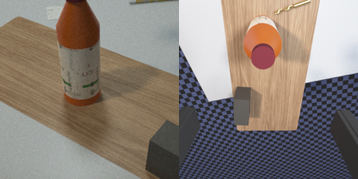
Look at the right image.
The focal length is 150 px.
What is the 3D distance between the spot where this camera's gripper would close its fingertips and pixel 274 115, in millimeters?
401

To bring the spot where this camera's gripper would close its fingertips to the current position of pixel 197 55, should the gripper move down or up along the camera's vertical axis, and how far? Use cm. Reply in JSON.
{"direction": "up", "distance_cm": 9.9}

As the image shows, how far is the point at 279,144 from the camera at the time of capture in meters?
1.91

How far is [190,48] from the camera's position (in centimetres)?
35.2

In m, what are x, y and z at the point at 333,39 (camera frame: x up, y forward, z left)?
(0.118, 0.356, -0.153)

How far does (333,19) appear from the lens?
0.33m

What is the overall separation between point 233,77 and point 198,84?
1145mm

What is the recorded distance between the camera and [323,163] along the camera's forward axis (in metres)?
2.17

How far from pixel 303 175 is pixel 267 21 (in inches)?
101.17

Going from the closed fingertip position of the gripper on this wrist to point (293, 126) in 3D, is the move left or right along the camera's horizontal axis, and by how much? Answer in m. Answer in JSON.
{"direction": "right", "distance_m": 0.085}

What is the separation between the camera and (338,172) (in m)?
2.31

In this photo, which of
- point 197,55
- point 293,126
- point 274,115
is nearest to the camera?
point 197,55

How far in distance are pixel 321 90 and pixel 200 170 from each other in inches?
80.56

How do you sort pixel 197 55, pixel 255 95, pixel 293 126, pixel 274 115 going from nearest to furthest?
pixel 197 55, pixel 255 95, pixel 274 115, pixel 293 126

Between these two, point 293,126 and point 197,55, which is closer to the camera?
point 197,55

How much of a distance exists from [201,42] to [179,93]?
132.0 centimetres

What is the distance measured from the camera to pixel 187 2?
0.989 feet

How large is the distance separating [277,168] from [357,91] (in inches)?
59.88

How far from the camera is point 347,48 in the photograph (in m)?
0.37

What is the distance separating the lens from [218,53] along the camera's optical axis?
0.36 meters

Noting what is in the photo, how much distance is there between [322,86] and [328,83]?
59 mm

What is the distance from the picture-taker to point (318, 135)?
1.85m

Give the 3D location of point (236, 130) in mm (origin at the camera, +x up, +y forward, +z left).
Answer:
(-480, 1744, 376)

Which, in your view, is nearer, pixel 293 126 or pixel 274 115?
pixel 274 115

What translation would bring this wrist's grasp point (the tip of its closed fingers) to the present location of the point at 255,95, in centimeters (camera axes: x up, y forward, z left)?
(-0.1, 35.0, 3.7)

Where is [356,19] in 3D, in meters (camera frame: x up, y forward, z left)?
(0.153, 0.336, -0.192)

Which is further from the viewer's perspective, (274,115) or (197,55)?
(274,115)
